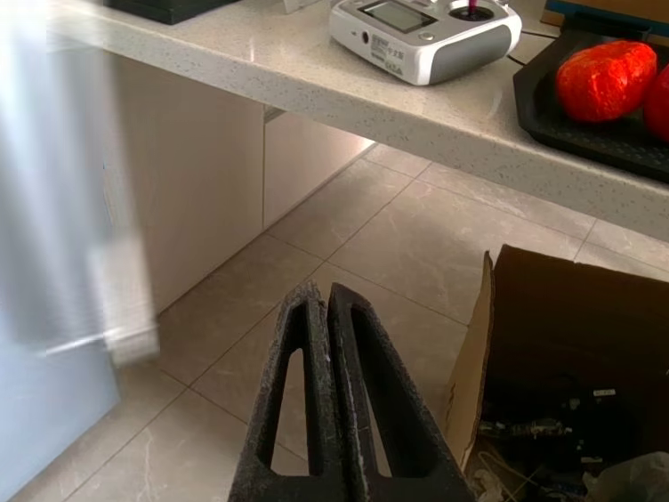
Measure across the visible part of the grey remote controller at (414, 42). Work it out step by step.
True span ≈ 19.3 cm
Endpoints: (337, 42), (517, 42)
Apparent span = 517 - 337 = 180 px
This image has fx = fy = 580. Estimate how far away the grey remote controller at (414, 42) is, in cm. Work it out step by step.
Depth = focal length · true span / apparent span = 580 · 19.3 / 180 = 62.2 cm
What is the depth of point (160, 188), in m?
1.251
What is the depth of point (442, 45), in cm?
57.7
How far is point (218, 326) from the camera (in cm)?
153.8
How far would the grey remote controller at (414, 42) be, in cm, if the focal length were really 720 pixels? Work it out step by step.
Depth = focal length · true span / apparent span = 720 · 19.3 / 180 = 77.2 cm
